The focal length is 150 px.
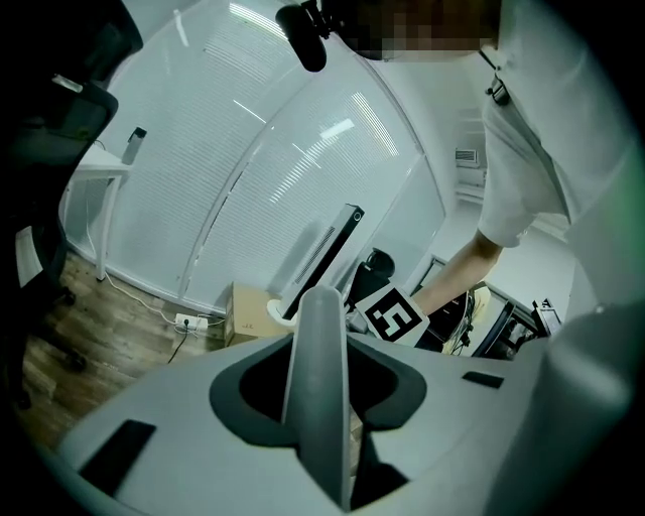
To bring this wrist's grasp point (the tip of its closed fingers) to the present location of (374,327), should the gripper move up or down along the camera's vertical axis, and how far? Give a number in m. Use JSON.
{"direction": "down", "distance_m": 0.035}

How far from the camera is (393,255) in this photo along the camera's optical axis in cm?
174.0

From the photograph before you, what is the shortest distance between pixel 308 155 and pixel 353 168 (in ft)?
1.21

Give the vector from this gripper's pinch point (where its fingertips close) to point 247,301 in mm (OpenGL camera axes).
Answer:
(-474, -227, -783)

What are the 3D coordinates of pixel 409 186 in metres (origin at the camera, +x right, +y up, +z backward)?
(0.950, 0.760, -1.403)

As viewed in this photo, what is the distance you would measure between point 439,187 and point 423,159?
0.59 m

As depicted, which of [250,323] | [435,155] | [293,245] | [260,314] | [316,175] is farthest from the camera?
[435,155]

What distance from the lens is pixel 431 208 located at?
1749 mm

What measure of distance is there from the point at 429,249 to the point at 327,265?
216.0 centimetres

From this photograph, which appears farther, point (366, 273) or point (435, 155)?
point (435, 155)

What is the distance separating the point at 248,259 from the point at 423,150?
2.03 m

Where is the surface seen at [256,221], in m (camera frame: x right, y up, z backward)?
(-0.416, 0.238, -0.928)

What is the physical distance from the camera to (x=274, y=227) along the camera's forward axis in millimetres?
998

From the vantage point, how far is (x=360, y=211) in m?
0.83

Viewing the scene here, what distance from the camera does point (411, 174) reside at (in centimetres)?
134.7

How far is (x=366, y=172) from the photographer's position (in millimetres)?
1119

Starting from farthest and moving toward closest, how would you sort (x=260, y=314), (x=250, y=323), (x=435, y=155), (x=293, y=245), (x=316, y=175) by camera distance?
(x=435, y=155)
(x=293, y=245)
(x=316, y=175)
(x=260, y=314)
(x=250, y=323)

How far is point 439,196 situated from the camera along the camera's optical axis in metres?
1.74

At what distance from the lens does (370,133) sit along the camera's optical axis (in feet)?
3.21

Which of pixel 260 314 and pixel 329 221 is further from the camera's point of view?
pixel 329 221

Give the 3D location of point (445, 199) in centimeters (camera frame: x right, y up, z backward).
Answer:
(189.3, 89.3, -183.2)

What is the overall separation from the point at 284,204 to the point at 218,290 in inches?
31.38

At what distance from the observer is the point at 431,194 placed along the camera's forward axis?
1634mm

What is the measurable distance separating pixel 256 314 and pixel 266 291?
1.072 feet

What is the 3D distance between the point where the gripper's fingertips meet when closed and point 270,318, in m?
0.90

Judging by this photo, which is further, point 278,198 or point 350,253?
point 350,253

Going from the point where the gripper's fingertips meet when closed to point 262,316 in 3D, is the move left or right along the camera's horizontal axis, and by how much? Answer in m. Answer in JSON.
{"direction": "left", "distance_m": 0.361}
